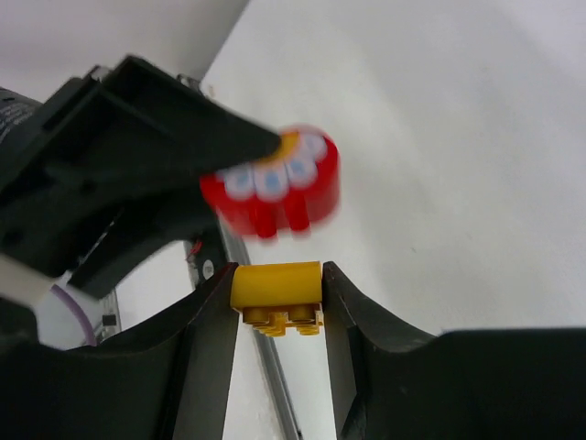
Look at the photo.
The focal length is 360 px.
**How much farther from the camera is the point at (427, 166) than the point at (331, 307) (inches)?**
8.0

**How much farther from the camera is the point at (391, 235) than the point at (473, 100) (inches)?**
1.8

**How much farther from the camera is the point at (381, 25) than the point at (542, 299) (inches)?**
4.7

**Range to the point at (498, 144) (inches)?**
10.5

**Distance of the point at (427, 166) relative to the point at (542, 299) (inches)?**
5.2

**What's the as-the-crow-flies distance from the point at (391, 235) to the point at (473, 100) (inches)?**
5.1

